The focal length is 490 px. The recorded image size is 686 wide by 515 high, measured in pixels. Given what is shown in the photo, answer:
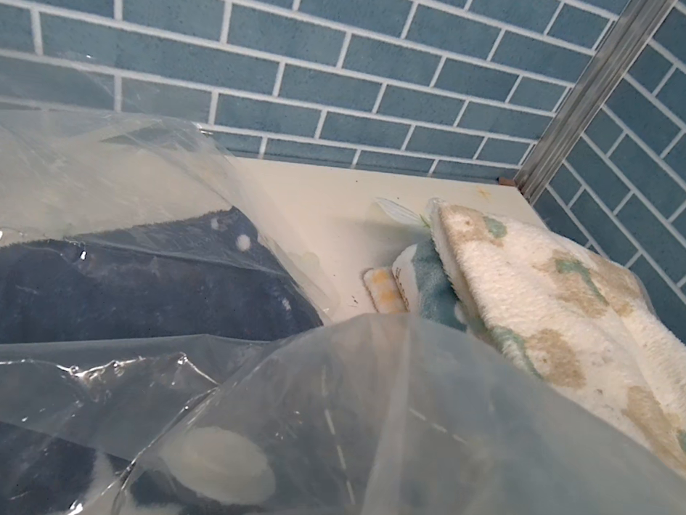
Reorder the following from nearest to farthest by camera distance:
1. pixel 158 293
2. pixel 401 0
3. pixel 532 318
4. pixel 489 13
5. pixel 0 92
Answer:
pixel 158 293 < pixel 532 318 < pixel 0 92 < pixel 401 0 < pixel 489 13

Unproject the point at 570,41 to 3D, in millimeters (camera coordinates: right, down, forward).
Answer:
(277, -241, 614)

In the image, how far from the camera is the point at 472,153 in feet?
2.23

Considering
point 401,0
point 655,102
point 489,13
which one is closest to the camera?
point 401,0

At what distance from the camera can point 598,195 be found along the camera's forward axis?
2.180ft

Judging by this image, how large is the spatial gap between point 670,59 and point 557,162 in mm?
169

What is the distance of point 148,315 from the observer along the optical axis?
263 mm

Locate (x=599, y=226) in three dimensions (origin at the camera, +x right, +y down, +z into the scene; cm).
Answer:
(35.0, -3.5, 66.1)

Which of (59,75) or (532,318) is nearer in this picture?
(532,318)

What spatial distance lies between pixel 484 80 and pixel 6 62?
48.5 cm

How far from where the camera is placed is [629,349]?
34.2 centimetres

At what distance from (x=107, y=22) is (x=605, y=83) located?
573 millimetres

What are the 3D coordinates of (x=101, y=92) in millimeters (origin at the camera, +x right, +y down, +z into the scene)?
(-220, -137, 467)

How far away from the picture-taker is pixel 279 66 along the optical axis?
1.673 ft

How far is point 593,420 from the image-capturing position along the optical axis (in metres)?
0.27

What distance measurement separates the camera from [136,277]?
276mm

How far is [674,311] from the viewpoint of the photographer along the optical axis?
0.57 m

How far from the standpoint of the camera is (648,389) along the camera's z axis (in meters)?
0.32

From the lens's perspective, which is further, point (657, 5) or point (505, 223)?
point (657, 5)

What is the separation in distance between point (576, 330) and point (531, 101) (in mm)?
412

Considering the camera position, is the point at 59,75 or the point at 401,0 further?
the point at 401,0

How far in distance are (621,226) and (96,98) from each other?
0.62m

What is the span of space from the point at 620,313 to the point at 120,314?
354 mm
